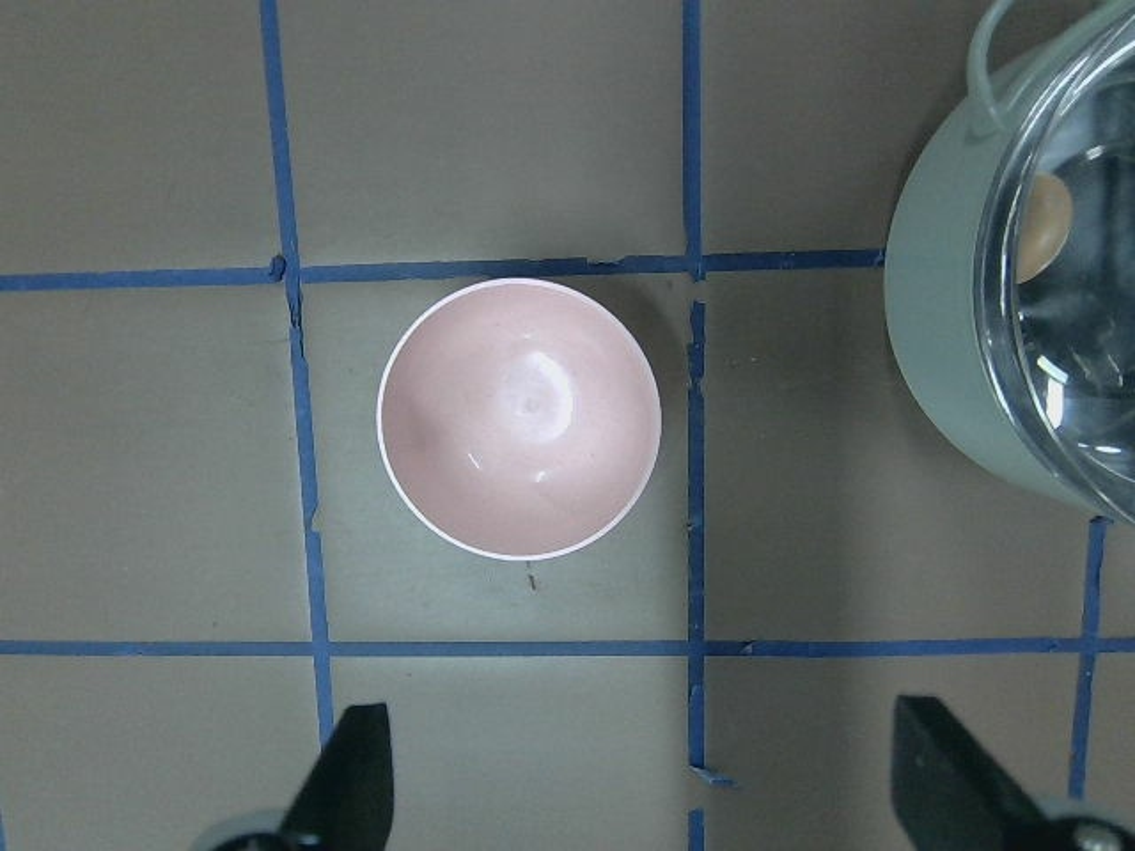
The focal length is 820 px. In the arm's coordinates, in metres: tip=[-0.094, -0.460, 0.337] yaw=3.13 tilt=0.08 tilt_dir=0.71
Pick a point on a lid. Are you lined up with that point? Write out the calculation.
Lid: at (1054, 293)
Spot straight below the gripper: (625, 449)
Gap right in the picture ~ 0.227 m
Gap up in the picture ~ 0.084 m
Picture right, in the arm's axes = (cos(yaw), sin(yaw)) = (cos(3.13), sin(3.13)) = (-1.000, 0.012)
Picture up, in the arm's axes = (-sin(yaw), cos(yaw)) = (-0.012, -1.000)
Move = gap right * picture right + gap up * picture up = 0.227 * (-1.000, 0.012) + 0.084 * (-0.012, -1.000) = (-0.228, -0.081) m
Target = tip + move = (-0.094, -0.460) + (-0.228, -0.081) = (-0.322, -0.541) m
Distance to move = sqrt((-0.228)**2 + (-0.081)**2) = 0.242 m
Lined up (within 0.02 m)? 0.242 >= 0.02, so no
